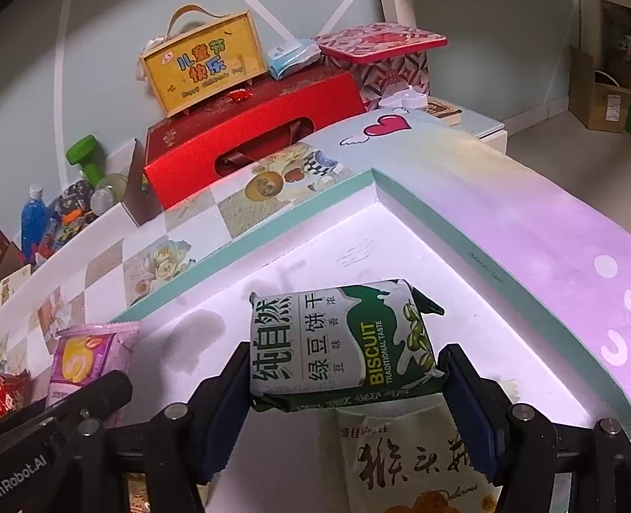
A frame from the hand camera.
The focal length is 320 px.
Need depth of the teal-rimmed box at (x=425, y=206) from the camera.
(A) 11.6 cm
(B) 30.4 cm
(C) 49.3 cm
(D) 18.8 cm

D

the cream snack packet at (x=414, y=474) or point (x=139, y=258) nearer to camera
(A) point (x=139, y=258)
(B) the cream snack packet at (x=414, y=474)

B

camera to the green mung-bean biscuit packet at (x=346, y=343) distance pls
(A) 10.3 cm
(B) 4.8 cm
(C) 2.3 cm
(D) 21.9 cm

A

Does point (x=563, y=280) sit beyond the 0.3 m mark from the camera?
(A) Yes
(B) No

B

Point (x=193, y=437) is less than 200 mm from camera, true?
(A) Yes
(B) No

A

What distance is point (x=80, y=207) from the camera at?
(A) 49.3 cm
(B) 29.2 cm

A

